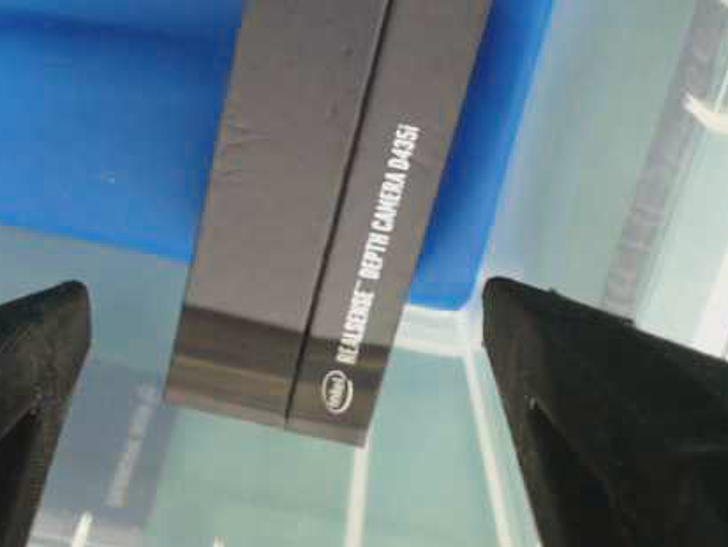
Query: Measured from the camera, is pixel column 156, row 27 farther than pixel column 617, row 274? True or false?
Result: true
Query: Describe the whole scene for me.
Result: A dark box with white product lettering on one side sits between two black gripper fingers. It rests partly over something bright blue, inside what looks like a clear or pale plastic container. The pale surface beneath shows a faint reflection and some white lines.
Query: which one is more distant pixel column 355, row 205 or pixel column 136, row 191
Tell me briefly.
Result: Looks like pixel column 136, row 191.
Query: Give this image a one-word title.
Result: Packaging
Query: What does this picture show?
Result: It shows a dark Intel RealSense depth camera box between the black fingers of a gripper, with a blue object behind it.
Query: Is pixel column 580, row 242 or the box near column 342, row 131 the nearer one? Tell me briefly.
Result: That would be the box near column 342, row 131.
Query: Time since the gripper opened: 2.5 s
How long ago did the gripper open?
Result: The gripper opened 2.5 seconds ago.
